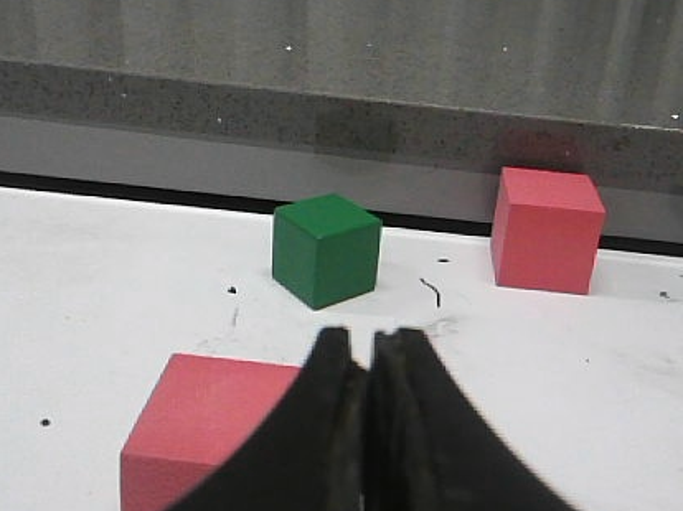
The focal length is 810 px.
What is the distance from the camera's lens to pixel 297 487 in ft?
0.25

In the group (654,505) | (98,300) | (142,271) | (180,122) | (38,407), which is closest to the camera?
(654,505)

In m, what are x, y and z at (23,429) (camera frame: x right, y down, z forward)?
(-0.142, 0.078, 0.380)

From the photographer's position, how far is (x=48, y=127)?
1.929ft

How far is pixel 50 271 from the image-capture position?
504 mm

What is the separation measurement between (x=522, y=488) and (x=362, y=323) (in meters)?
0.40

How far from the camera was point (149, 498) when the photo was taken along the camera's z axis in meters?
0.29

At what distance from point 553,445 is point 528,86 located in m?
0.30

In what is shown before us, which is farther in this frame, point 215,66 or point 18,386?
point 215,66

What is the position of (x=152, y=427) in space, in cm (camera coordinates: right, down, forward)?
(-6.7, 6.1, 29.9)

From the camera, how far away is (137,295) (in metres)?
0.49

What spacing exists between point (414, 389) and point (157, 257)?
0.45 m

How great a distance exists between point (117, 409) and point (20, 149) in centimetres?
28.3

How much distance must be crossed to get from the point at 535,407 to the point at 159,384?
19.8cm

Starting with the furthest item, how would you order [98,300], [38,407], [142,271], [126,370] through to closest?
1. [142,271]
2. [98,300]
3. [126,370]
4. [38,407]

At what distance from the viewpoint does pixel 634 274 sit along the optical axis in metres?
0.55

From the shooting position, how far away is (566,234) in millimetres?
501

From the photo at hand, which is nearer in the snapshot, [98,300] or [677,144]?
[98,300]

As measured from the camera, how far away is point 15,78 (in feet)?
1.87

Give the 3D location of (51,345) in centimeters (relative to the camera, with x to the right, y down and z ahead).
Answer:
(-15.1, 4.6, 43.9)

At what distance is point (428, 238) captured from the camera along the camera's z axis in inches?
22.65

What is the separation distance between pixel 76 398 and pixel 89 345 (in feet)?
0.14

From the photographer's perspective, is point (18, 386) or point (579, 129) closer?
point (18, 386)
